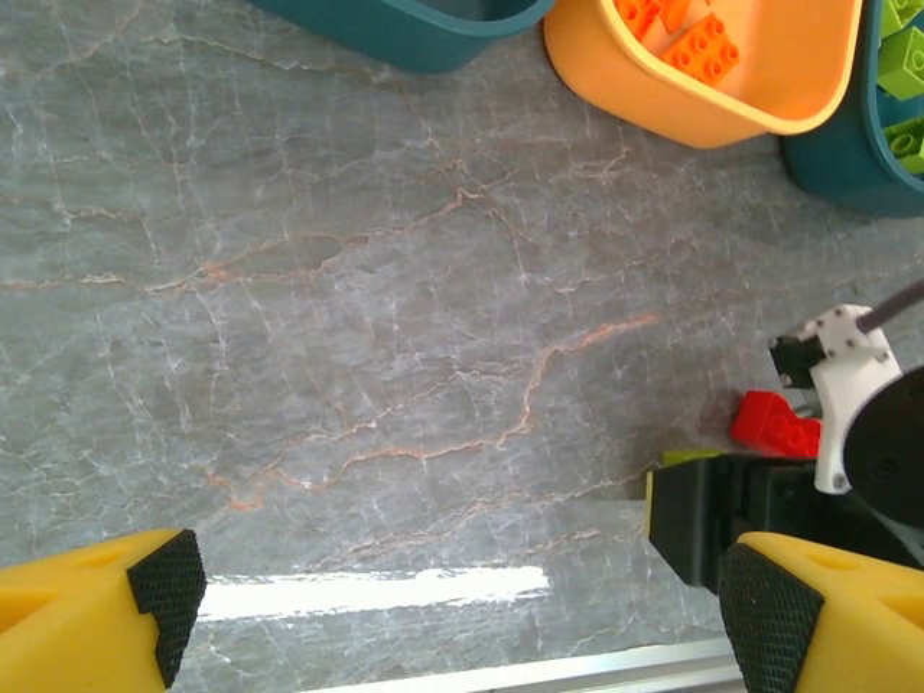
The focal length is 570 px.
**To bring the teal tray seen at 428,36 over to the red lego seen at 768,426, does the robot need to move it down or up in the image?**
down

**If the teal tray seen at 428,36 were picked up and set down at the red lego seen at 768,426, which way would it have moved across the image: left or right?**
right

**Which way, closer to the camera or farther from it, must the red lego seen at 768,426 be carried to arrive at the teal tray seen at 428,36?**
closer

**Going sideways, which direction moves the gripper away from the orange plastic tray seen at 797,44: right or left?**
left

